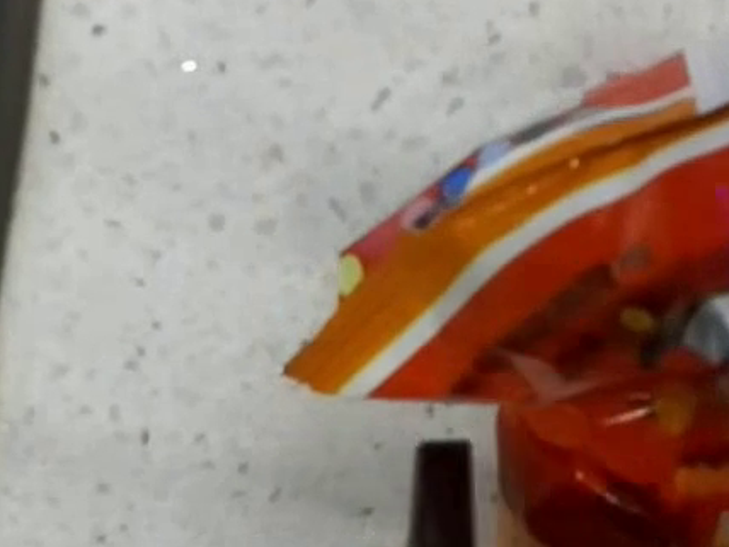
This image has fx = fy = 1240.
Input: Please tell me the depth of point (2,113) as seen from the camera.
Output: 184 mm.
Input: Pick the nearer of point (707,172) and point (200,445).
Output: Point (707,172).
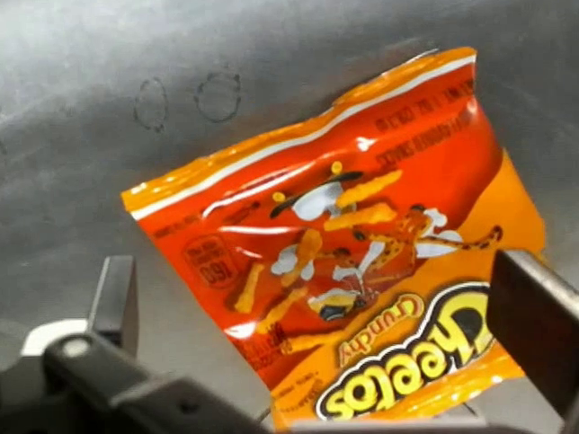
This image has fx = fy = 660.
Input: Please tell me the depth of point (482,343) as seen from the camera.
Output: 234 mm.
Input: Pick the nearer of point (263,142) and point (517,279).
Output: Point (517,279).
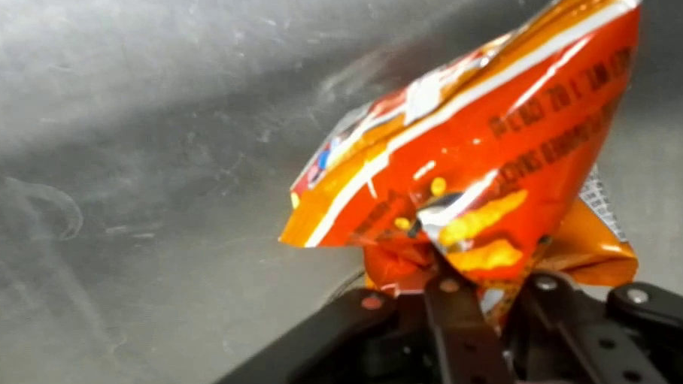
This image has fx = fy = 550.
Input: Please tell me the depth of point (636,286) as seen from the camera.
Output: 119 mm.
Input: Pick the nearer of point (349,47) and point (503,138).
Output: Point (503,138).
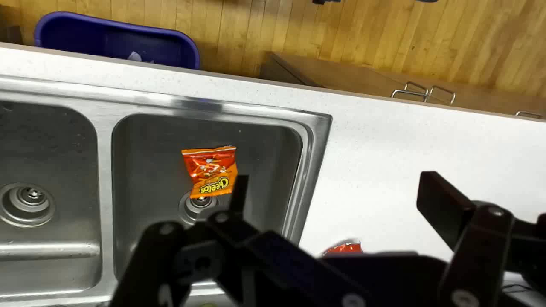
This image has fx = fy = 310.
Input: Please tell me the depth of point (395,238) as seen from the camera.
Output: 841 mm.
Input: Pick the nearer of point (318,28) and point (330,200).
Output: Point (330,200).
